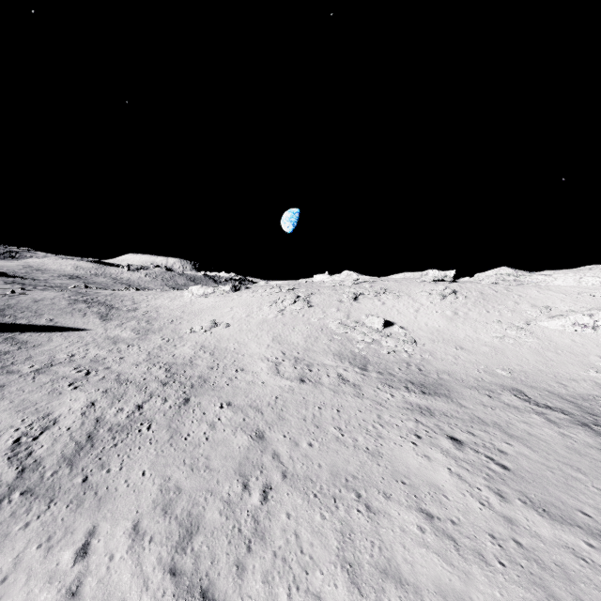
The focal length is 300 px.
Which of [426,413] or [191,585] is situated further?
[426,413]

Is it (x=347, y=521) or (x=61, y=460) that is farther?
(x=61, y=460)

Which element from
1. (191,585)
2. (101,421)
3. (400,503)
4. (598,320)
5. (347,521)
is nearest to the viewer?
(191,585)

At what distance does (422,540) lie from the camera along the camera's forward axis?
32.9 ft

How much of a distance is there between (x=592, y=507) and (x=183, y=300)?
59105 mm

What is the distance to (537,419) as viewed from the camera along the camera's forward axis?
59.9ft

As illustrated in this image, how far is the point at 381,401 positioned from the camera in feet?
66.5

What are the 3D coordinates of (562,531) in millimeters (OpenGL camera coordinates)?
(8880, -7828, -10203)

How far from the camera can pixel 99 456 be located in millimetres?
14133

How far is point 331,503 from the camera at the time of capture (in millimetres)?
11609

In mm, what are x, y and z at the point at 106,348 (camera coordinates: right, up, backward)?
(-20569, -5130, -31875)

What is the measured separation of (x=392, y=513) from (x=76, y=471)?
43.8ft

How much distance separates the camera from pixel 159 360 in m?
28.5

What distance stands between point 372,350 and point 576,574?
22070 mm

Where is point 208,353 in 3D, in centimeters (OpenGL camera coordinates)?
(-945, -547, -3100)

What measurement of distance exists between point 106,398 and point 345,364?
18.6 meters

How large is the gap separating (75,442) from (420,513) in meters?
16.2

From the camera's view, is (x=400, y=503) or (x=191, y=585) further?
(x=400, y=503)

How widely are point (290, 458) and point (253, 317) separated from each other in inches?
1124

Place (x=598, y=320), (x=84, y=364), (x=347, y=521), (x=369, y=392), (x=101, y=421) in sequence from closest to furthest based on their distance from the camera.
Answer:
(x=347, y=521), (x=101, y=421), (x=369, y=392), (x=84, y=364), (x=598, y=320)

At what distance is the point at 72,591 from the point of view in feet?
28.4

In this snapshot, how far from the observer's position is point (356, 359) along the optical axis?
28688 mm

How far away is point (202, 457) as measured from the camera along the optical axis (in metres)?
14.2
